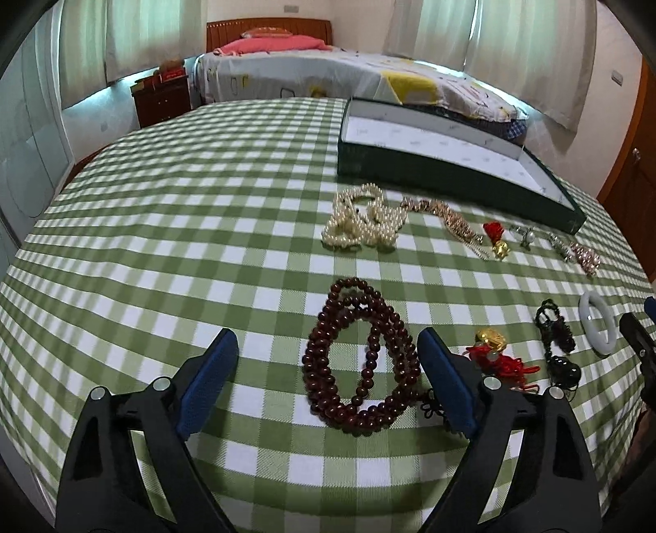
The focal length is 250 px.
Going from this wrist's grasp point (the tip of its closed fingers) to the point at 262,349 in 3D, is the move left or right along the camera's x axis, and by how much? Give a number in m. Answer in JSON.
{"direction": "left", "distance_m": 0.032}

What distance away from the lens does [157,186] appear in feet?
0.679

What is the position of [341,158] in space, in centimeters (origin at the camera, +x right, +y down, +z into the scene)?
(1.2, -9.3, 20.9)

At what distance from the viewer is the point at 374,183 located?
0.221 meters

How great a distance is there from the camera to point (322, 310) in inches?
5.26

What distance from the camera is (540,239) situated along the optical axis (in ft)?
0.654

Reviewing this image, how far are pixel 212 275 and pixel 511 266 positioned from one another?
0.224 m

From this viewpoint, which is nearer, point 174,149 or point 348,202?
point 348,202

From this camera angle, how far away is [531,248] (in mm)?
187

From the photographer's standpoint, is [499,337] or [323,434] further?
[499,337]

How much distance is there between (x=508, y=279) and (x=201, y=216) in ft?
0.801

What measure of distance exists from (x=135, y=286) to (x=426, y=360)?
17.7 cm

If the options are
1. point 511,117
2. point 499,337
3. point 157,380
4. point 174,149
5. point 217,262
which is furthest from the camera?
point 511,117

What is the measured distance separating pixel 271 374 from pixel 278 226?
10.3 centimetres

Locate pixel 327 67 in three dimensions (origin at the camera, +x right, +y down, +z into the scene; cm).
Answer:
(-0.1, -55.6, 55.2)

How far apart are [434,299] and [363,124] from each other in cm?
29.6

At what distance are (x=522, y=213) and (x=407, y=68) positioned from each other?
872 mm

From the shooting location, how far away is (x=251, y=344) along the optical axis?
0.119 metres

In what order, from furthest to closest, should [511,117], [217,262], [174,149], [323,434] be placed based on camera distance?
1. [511,117]
2. [174,149]
3. [217,262]
4. [323,434]

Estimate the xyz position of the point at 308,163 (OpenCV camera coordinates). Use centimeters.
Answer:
(-2.0, -10.1, 23.9)

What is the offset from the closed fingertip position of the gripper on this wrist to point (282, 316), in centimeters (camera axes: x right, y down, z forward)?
(-2.4, -0.7, 0.1)

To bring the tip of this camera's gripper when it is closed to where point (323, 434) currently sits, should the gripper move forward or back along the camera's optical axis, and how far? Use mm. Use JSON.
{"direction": "back", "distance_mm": 38}

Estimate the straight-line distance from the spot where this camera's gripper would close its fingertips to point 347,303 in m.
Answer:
0.019

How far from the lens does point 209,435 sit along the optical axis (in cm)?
8.6

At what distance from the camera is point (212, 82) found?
1233 mm

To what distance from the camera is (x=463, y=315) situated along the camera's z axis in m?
0.138

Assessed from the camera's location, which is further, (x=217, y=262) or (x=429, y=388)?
(x=217, y=262)
